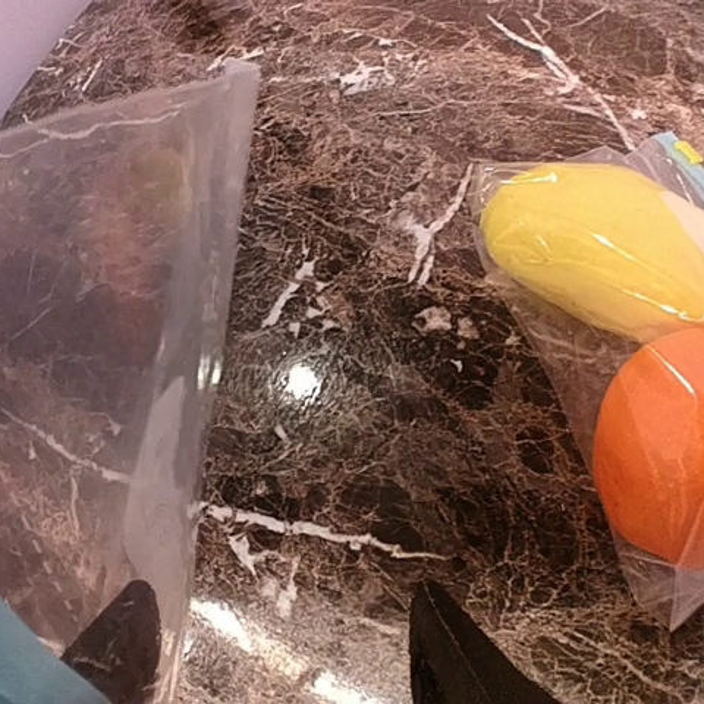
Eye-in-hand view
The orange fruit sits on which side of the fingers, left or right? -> Right
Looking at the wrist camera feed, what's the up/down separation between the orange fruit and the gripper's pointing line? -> Up: 22mm
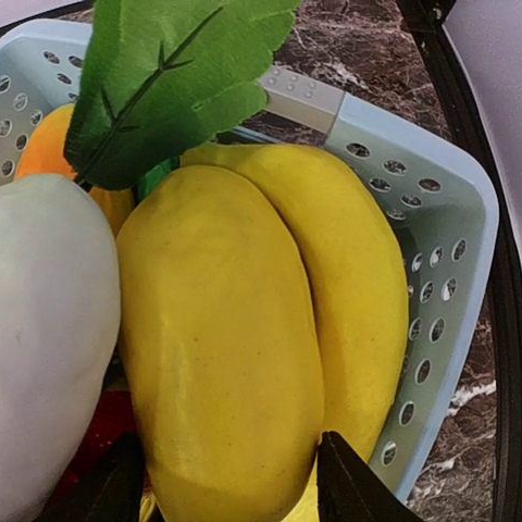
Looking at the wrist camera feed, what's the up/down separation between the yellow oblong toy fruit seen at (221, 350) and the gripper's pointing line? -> Up: 37mm
